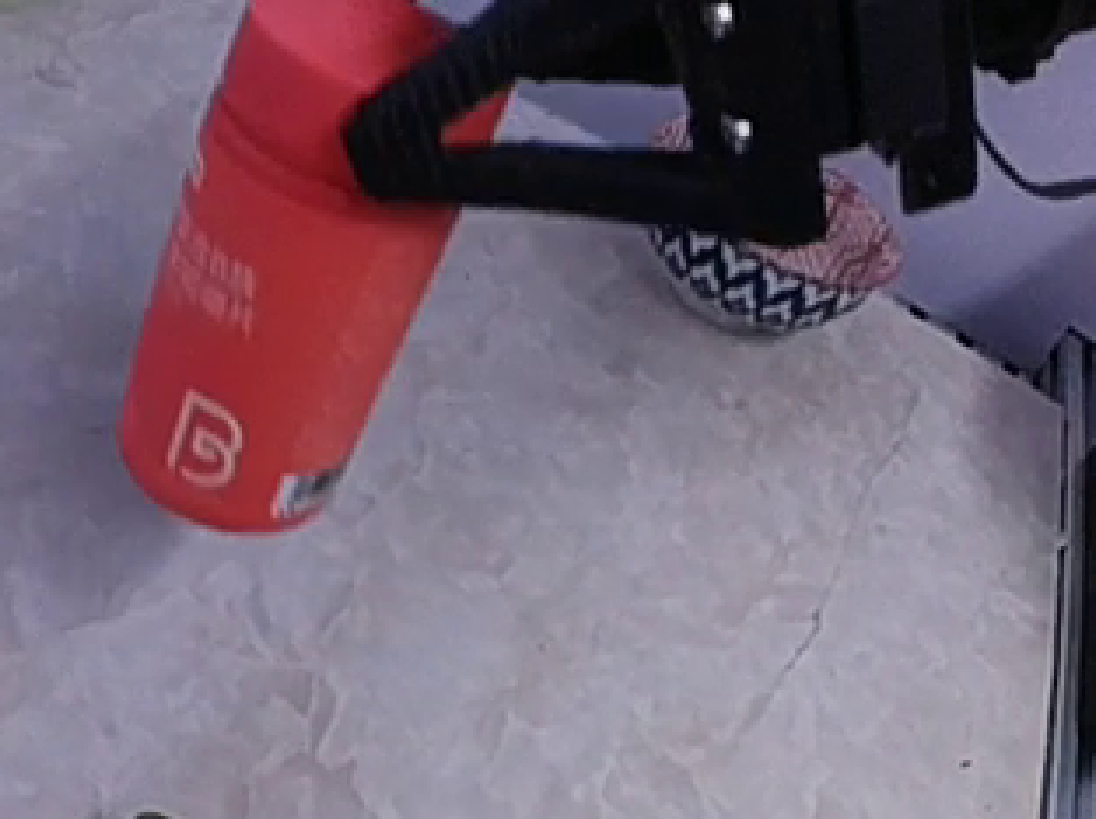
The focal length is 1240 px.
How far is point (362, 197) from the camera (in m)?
0.206
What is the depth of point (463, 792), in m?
0.311
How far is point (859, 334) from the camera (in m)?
0.551
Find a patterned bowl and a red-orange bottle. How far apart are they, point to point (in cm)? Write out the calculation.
Patterned bowl: at (744, 285), depth ~ 46.7 cm
Red-orange bottle: at (292, 281), depth ~ 21.3 cm
Gap across the image ~ 13.1 cm
Depth gap = 46.7 - 21.3 = 25.4 cm
Total distance = sqrt(gap across the image**2 + depth gap**2) = sqrt(13.1**2 + 25.4**2) = 28.6 cm
